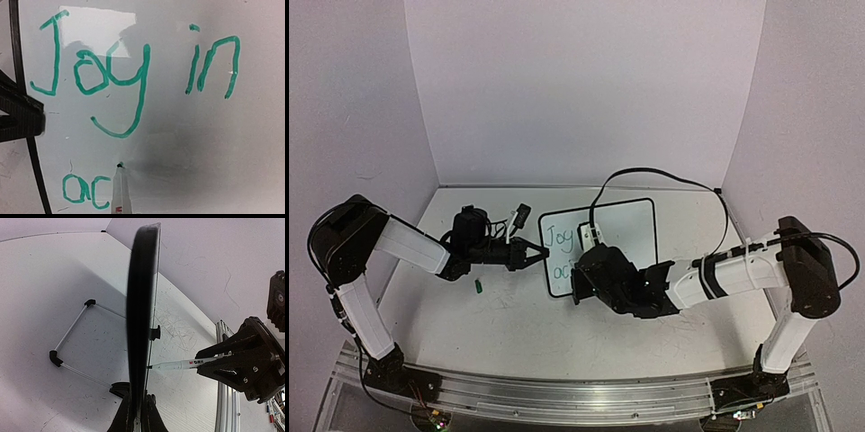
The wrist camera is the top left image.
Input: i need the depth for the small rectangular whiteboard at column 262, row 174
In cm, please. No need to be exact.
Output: 14 centimeters
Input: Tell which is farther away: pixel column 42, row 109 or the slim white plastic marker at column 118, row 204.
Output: Pixel column 42, row 109
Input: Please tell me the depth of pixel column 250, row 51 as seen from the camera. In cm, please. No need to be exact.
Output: 11 centimeters
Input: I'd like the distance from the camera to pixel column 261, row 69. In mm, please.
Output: 116 millimeters
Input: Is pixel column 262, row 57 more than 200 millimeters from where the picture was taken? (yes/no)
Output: No
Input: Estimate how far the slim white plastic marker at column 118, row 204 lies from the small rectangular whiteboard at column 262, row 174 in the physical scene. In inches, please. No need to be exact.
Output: 4 inches
